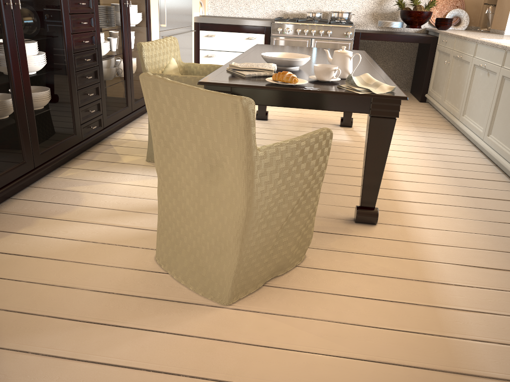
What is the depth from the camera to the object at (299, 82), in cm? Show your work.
Opposite edges: (265, 80), (308, 82)
True span parallel to the image plane ≈ 19.5 cm
Span in the image = √((308 - 265)² + (82 - 80)²) = 43 px
Focal length ≈ 440 px
Distance from the camera = focal length · true span / span in the image = 440 · 19.5 / 43 = 199.5 cm
